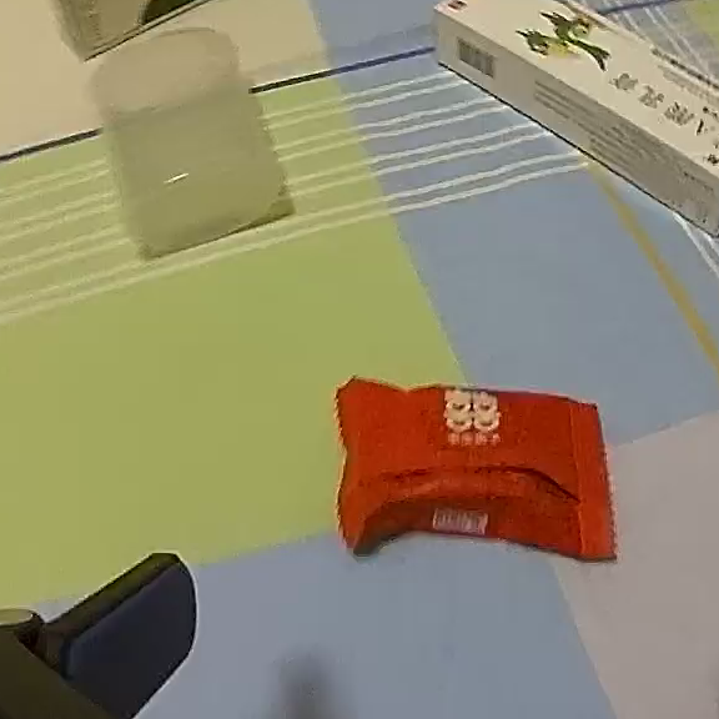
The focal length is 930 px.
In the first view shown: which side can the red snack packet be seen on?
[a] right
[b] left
a
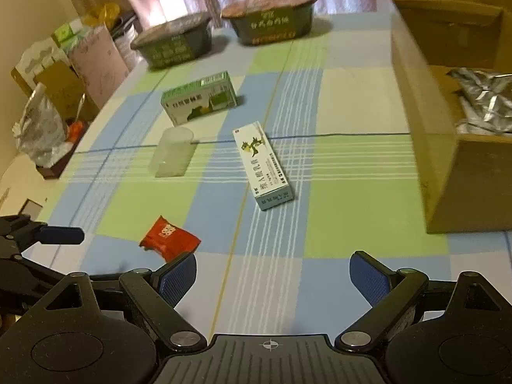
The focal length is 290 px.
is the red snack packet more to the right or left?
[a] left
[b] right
a
